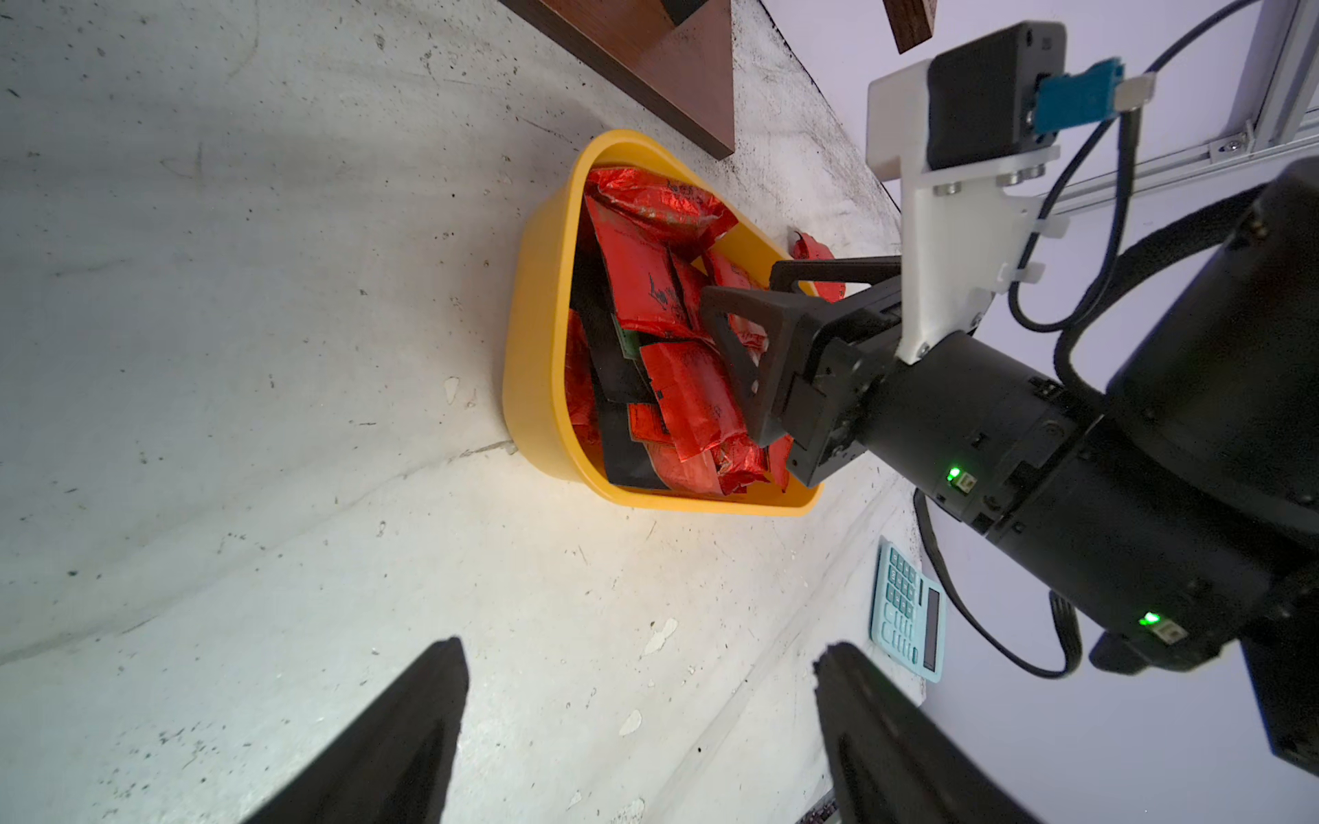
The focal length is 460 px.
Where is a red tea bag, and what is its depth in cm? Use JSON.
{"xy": [684, 367], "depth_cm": 23.1}
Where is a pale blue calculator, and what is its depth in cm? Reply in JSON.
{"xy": [904, 613], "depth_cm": 58.4}
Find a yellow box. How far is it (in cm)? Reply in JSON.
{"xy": [543, 433], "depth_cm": 18.9}
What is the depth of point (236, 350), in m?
0.159
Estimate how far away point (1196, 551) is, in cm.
12.6
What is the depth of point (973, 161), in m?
0.142
